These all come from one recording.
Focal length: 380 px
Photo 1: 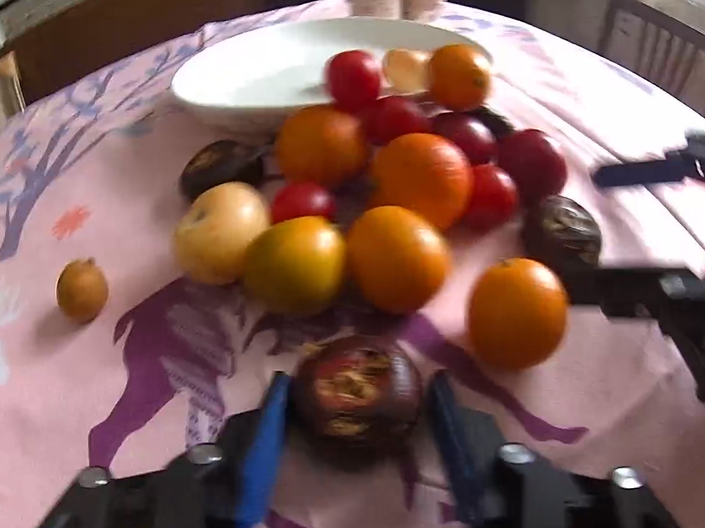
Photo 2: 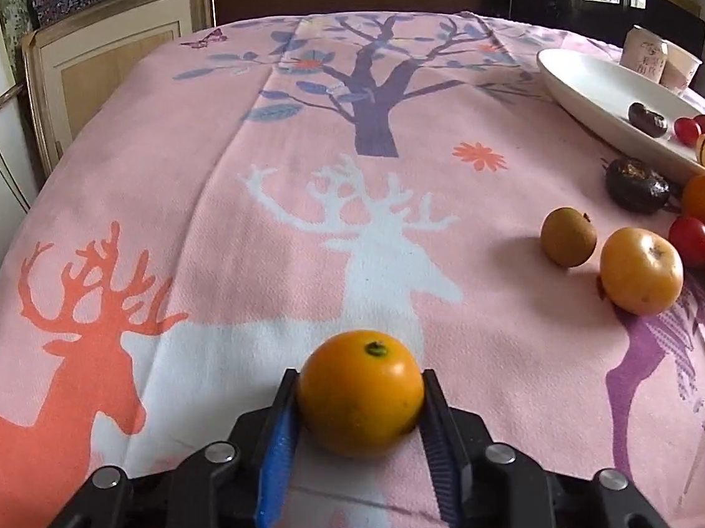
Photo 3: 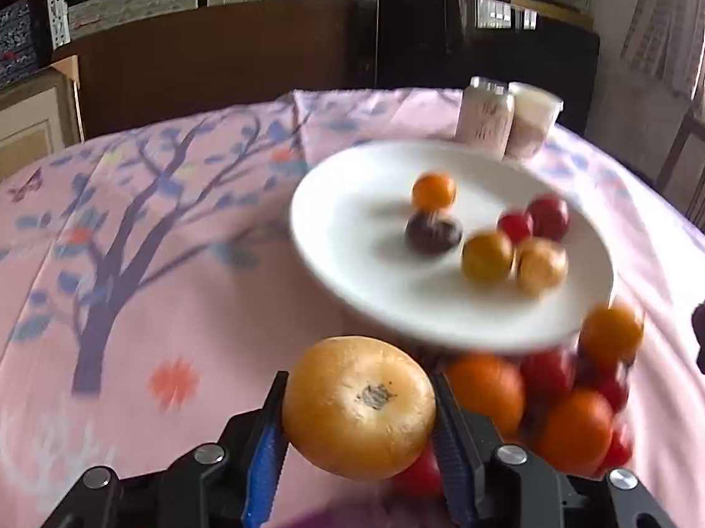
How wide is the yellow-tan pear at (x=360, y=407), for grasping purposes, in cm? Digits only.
3.9

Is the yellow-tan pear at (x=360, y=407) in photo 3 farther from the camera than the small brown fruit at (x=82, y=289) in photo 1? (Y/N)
N.

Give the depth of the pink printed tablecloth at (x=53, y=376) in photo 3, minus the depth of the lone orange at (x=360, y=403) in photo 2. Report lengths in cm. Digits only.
8.9

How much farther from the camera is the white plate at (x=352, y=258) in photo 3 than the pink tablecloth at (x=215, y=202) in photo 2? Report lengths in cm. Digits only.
9.2

